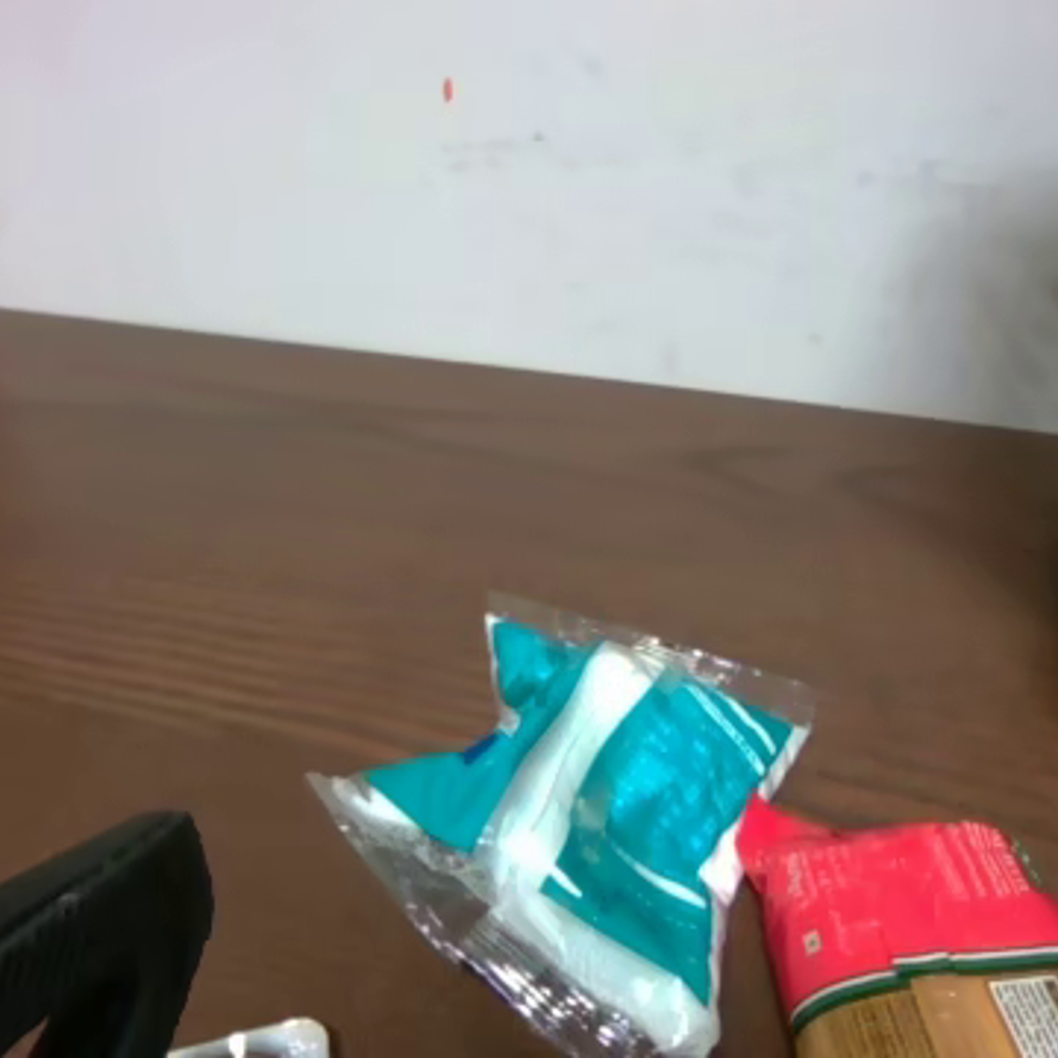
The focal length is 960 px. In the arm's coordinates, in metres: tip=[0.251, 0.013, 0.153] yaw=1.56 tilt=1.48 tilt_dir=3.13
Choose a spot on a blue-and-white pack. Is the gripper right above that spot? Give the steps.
Blue-and-white pack: at (592, 809)
Going straight down, the gripper lands: below the image
Offset right in the image: about -0.008 m
Offset up in the image: about 0.112 m
Image right, in the arm's axes = (cos(yaw), sin(yaw)) = (cos(1.56), sin(1.56)) = (0.011, 1.000)
Image up, in the arm's axes = (-sin(yaw), cos(yaw)) = (-1.000, 0.011)
Move = offset right * image right + offset up * image up = -0.008 * (0.011, 1.000) + 0.112 * (-1.000, 0.011) = (-0.112, -0.007) m
Goal = tip + move = (0.251, 0.013) + (-0.112, -0.007) = (0.139, 0.006) m
Distance to move = sqrt((-0.112)^2 + (-0.007)^2) = 0.112 m
Lined up (within 0.02 m)? 0.112 >= 0.02, so no
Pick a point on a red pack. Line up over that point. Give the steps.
Red pack: at (933, 927)
Going straight down, the gripper lands: below the image
Offset right in the image: about 0.082 m
Offset up in the image: about 0.092 m
Image right, in the arm's axes = (cos(yaw), sin(yaw)) = (cos(1.56), sin(1.56)) = (0.011, 1.000)
Image up, in the arm's axes = (-sin(yaw), cos(yaw)) = (-1.000, 0.011)
Move = offset right * image right + offset up * image up = 0.082 * (0.011, 1.000) + 0.092 * (-1.000, 0.011) = (-0.091, 0.083) m
Goal = tip + move = (0.251, 0.013) + (-0.091, 0.083) = (0.160, 0.096) m
Distance to move = sqrt((-0.091)^2 + 0.083^2) = 0.123 m
Already lined up (within 0.02 m)? 0.123 >= 0.02, so no
